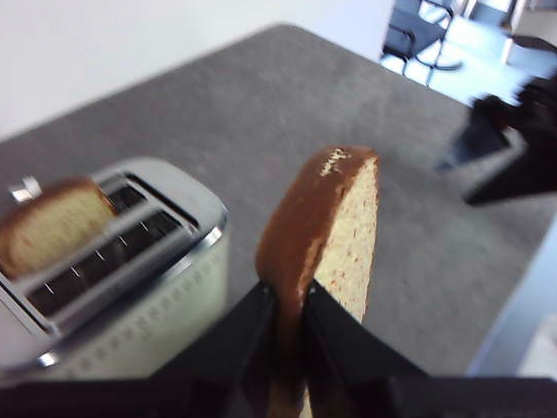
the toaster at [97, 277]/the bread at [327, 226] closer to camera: The bread.
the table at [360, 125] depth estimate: 0.916 m.
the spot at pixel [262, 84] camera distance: 0.991 m.
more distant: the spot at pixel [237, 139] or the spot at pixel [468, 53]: The spot at pixel [468, 53].
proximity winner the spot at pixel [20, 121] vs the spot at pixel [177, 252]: The spot at pixel [177, 252].
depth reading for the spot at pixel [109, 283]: 0.403 m.
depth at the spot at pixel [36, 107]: 0.809 m.
